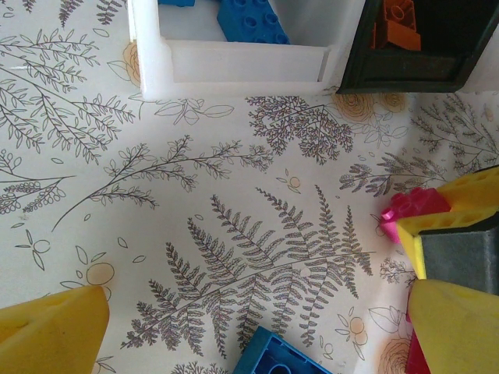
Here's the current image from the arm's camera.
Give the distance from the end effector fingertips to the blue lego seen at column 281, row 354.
About 8.1 centimetres straight-line.
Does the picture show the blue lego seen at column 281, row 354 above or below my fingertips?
In the picture, the blue lego seen at column 281, row 354 is below the fingertips.
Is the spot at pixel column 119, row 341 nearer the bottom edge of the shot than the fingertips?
Yes.
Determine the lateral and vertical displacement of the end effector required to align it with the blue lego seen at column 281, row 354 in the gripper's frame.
Move the gripper 1.3 centimetres to the right and 7.3 centimetres down.
